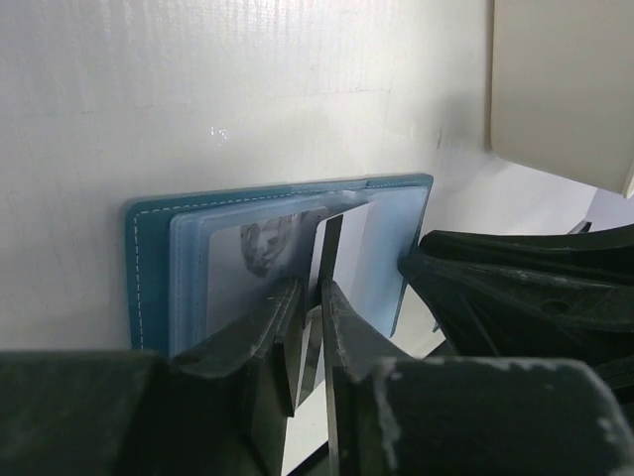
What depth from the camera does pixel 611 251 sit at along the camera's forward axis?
159 mm

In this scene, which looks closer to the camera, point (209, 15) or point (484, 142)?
point (209, 15)

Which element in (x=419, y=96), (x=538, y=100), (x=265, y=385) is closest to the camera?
(x=265, y=385)

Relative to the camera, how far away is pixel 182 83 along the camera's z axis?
101mm

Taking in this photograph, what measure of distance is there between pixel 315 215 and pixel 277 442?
0.261ft

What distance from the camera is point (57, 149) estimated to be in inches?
3.47

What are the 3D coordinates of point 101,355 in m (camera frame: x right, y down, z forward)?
(-0.020, 0.011, 0.035)

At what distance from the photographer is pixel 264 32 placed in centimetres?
11.1

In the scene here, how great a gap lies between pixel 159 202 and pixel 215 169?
20mm

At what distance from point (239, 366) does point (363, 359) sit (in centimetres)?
2.3

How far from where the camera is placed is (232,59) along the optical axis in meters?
0.11

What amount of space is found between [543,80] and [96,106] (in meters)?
0.19

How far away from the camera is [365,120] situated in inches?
6.14

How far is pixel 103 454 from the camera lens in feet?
0.10

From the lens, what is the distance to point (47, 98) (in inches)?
3.28

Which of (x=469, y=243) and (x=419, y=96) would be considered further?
(x=469, y=243)

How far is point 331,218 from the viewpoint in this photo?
0.482ft

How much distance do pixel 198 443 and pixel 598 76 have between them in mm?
206

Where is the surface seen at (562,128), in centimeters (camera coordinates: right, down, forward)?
(12.5, -5.6, 19.5)

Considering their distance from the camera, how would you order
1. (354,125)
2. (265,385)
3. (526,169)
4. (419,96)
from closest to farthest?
(265,385) → (354,125) → (419,96) → (526,169)

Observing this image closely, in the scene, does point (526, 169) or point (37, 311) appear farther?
point (526, 169)

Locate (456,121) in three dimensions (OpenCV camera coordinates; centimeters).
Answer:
(7.5, -6.2, 20.6)

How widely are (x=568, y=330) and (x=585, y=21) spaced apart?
0.13 meters
